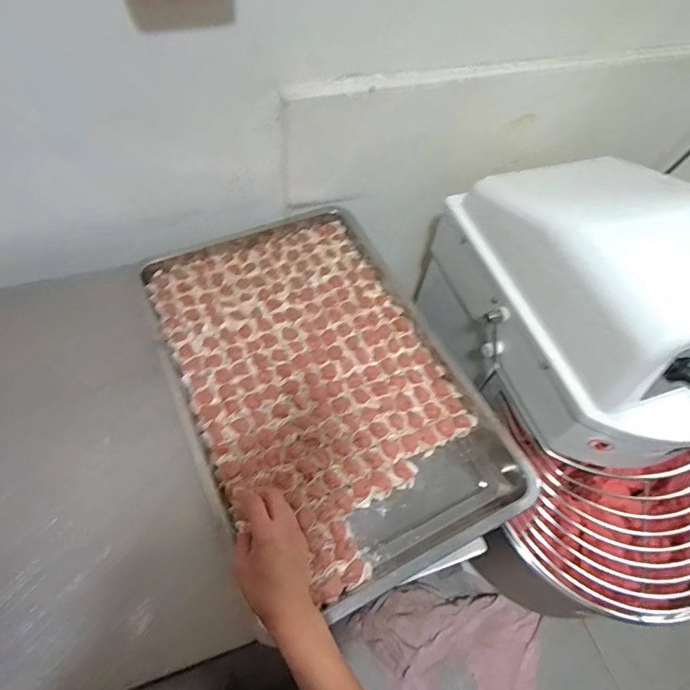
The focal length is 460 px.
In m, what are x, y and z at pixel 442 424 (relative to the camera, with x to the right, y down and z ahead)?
(0.137, 0.112, 0.643)

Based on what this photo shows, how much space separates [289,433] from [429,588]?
0.854 metres

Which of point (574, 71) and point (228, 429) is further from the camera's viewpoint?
point (574, 71)

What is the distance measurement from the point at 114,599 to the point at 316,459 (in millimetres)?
279

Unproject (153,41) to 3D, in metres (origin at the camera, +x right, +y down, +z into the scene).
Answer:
(-0.241, -0.383, 0.572)

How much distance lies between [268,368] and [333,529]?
243 mm

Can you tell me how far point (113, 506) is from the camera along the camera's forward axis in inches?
22.96

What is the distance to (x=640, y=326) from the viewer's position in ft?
1.860

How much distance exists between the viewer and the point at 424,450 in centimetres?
63.2

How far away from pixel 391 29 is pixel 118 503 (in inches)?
29.72

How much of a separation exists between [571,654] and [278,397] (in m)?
1.141

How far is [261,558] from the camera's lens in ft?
1.411

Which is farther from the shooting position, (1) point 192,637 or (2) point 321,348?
(2) point 321,348

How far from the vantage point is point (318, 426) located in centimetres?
62.9

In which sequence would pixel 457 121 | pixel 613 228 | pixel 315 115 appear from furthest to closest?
pixel 457 121 → pixel 315 115 → pixel 613 228

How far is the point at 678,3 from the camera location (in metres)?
0.751

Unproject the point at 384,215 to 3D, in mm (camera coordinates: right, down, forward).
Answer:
(76, -250, 881)

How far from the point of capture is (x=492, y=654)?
119.5 centimetres

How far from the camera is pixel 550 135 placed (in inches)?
34.61

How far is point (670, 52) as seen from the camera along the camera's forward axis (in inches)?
32.28

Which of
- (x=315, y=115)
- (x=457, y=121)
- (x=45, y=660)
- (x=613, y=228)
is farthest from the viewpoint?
(x=457, y=121)

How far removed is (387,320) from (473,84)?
401 mm

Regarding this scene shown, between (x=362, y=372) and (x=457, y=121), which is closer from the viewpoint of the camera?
(x=362, y=372)
